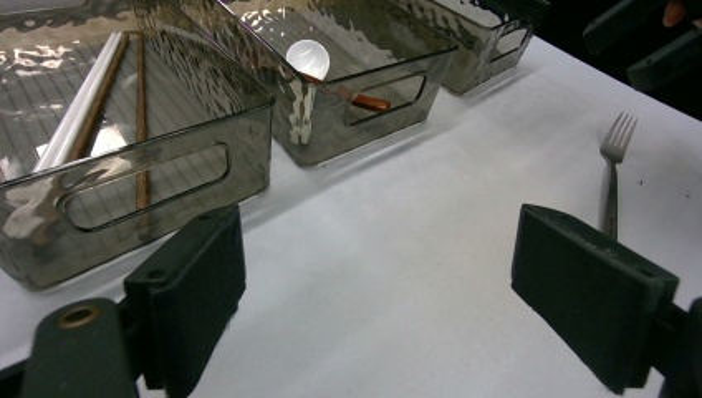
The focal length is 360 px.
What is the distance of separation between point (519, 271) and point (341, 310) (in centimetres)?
14.3

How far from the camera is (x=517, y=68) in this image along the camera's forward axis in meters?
0.471

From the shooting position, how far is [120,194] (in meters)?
0.237

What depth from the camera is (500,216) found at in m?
0.290

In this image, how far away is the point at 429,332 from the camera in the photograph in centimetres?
21.7

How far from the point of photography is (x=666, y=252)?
297 mm

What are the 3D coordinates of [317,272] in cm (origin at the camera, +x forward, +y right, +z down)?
(22.9, -2.2, 4.7)

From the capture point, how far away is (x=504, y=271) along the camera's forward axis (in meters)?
0.255

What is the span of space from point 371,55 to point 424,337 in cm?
29.4

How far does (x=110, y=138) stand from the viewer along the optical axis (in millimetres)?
268

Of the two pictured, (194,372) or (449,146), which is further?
(449,146)

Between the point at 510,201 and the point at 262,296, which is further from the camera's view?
the point at 510,201

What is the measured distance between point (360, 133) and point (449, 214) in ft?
0.317

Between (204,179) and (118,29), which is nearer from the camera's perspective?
(204,179)

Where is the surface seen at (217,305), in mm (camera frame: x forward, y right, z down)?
(82, -31, 24)

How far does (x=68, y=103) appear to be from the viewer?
285mm

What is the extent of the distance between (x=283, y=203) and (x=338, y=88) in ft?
0.291

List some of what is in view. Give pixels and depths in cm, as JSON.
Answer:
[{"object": "fork", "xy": [611, 178], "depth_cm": 34.8}]
